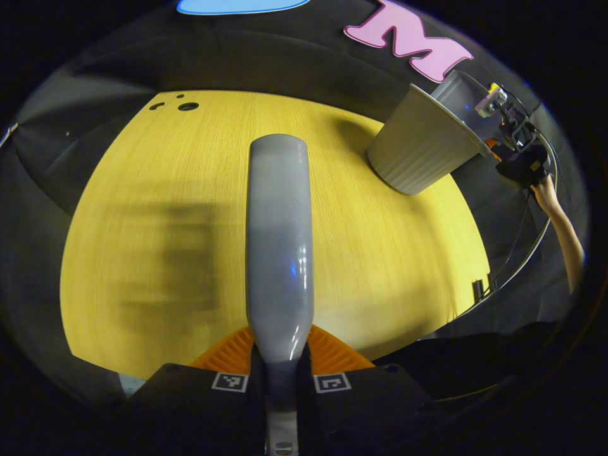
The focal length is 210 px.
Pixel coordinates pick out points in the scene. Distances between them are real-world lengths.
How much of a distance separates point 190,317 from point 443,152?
1.755 ft

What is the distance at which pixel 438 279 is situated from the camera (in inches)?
15.42

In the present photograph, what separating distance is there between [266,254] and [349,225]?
0.906ft

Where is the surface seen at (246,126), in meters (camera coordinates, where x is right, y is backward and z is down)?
(-0.126, -0.396, -0.264)

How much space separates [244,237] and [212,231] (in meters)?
0.049

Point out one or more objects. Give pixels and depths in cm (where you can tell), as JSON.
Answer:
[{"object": "bin", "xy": [422, 149], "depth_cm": 33.4}, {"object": "small broom", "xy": [280, 246], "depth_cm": 10.8}, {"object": "dustpan", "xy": [467, 102]}, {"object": "cable", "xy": [528, 260]}, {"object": "yellow desktop", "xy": [182, 221], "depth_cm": 26.1}]

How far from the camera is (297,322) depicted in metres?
0.098

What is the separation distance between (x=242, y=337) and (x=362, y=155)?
51.6 centimetres

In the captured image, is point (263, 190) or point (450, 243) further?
point (450, 243)

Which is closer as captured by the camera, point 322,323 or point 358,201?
point 322,323

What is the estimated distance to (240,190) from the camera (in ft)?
1.039

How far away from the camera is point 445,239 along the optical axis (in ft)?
1.532

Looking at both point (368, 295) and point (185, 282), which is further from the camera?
point (368, 295)

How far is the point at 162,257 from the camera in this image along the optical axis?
22.9 centimetres

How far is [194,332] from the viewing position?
0.201 meters

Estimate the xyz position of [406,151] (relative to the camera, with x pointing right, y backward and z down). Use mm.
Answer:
(223, -364, -182)

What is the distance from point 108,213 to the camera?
0.216 metres

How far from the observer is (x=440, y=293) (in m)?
0.377
